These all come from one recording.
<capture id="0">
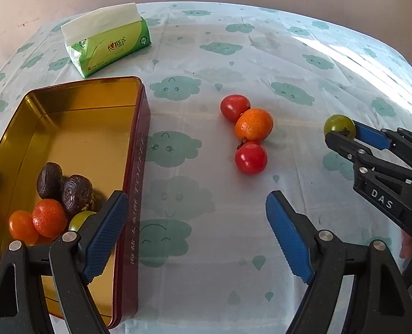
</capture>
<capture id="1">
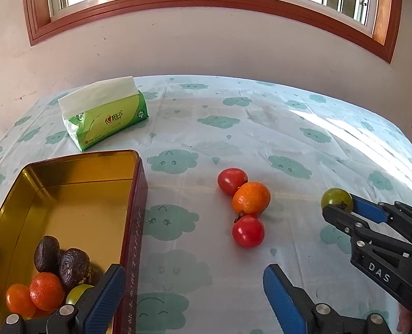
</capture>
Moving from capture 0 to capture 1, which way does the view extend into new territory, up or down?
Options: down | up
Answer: up
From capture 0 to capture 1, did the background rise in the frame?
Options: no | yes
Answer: no
